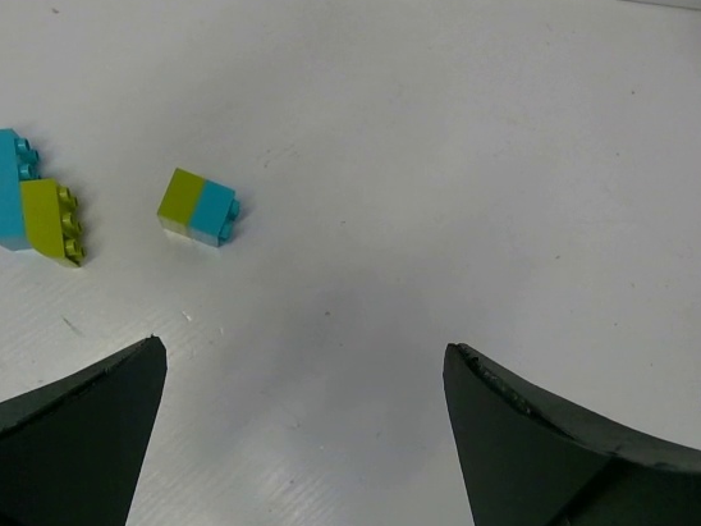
**From the viewpoint of someone looking back toward the camera, is the cyan lego at (8, 156) on their left or right?**
right

**Which way should the wrist shift in the image, left or right, to go from hovering above the yellow-green brick at (184, 191) to hovering above the cyan lego at (8, 156)?**
left

